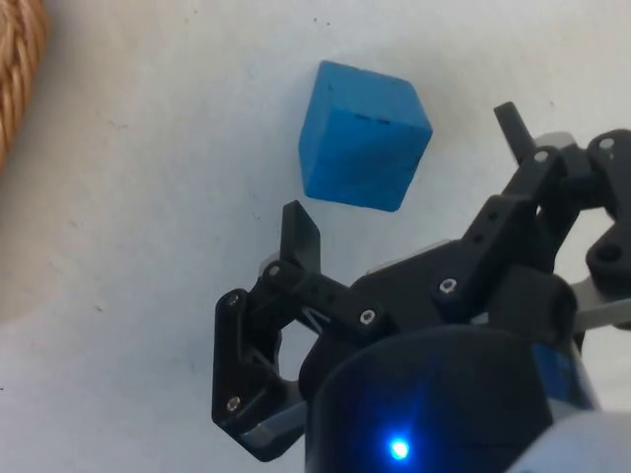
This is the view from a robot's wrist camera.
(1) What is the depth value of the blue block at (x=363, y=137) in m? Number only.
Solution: 0.270
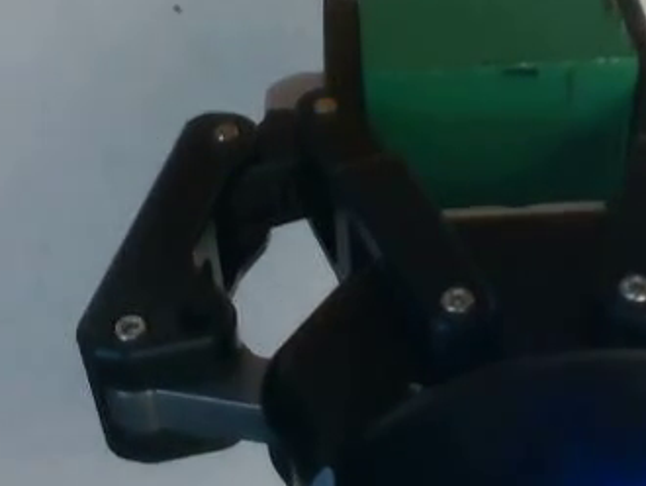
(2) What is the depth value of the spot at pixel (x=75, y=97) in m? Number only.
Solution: 0.428
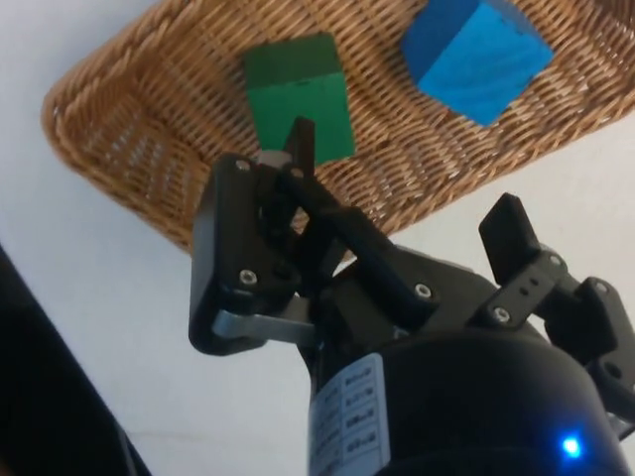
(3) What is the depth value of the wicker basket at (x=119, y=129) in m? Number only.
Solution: 0.341
